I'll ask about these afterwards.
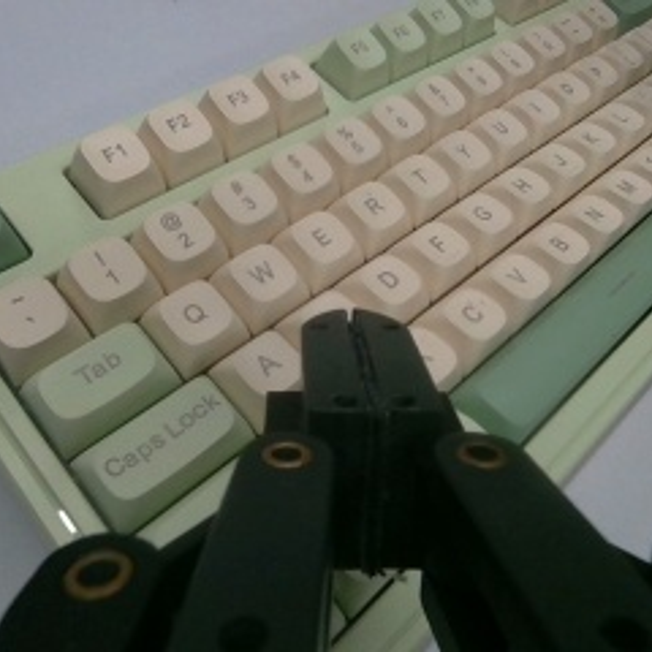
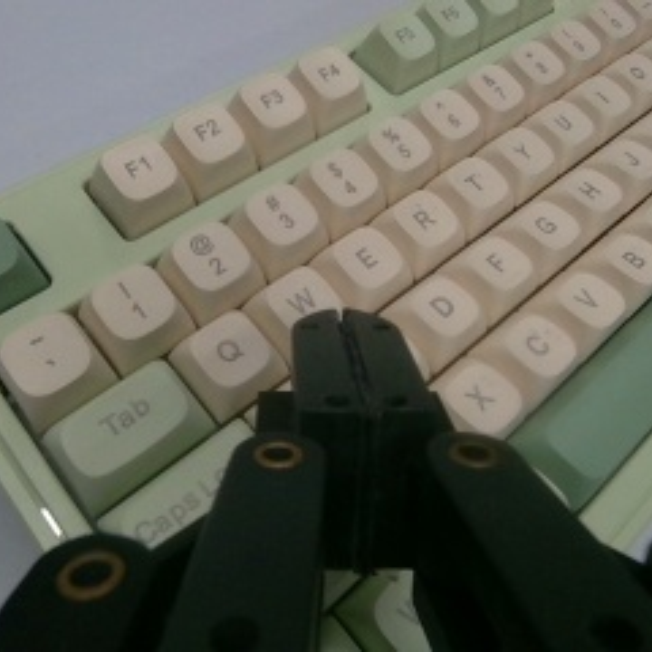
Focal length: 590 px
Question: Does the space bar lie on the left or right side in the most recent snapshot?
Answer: right

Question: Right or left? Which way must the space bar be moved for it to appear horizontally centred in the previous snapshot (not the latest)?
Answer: left

